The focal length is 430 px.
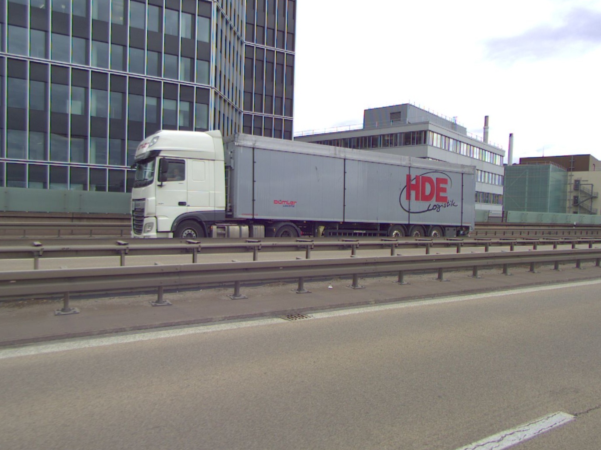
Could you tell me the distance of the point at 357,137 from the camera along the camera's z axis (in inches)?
2719

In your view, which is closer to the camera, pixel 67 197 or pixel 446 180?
pixel 67 197

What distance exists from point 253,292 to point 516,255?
25.0ft

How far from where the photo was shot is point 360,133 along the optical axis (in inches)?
2703

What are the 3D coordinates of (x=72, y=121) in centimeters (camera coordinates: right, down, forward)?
(-2037, -891, 3718)

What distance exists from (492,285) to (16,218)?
1757cm

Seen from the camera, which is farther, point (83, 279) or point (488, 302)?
point (488, 302)

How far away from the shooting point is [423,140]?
62.0 m

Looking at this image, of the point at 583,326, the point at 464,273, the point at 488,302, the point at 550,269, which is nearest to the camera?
the point at 583,326

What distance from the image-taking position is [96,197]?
788 inches

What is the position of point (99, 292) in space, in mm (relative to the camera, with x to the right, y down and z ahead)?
(-3177, 1027, 6617)

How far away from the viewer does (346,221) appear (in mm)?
18196

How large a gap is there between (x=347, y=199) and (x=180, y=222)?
699cm

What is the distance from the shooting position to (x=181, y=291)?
7064 millimetres

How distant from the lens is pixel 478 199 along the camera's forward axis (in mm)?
22975

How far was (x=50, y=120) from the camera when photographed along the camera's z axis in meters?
36.3

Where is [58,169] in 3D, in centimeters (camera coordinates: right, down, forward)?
(-2147, -477, 3680)

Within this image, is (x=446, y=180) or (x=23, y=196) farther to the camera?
(x=446, y=180)

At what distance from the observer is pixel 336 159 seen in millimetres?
17347

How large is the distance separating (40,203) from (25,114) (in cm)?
2175

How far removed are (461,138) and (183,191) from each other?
67239mm

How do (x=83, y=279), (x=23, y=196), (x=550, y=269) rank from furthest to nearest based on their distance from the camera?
(x=23, y=196), (x=550, y=269), (x=83, y=279)

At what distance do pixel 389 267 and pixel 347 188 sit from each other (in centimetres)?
764
